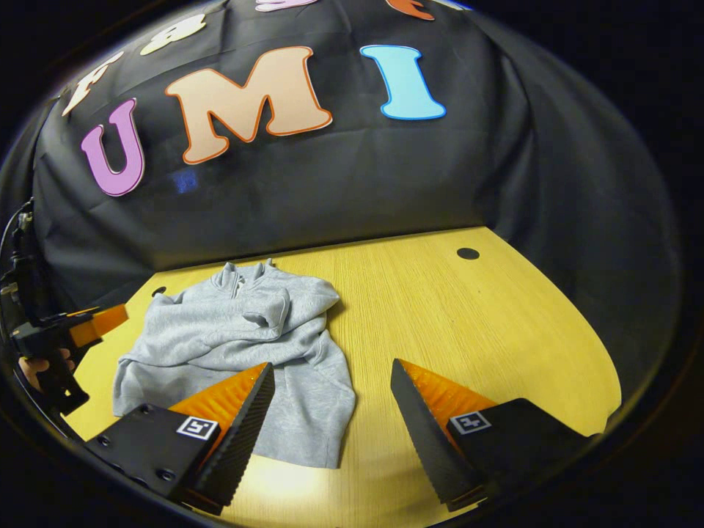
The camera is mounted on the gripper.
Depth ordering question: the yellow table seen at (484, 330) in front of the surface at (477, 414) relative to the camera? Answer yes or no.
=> no
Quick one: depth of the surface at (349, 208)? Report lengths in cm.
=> 57.3
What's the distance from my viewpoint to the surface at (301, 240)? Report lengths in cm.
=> 61.1
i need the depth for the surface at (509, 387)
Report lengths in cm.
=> 21.2
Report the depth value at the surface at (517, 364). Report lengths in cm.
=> 23.8
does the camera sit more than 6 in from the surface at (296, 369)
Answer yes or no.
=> yes
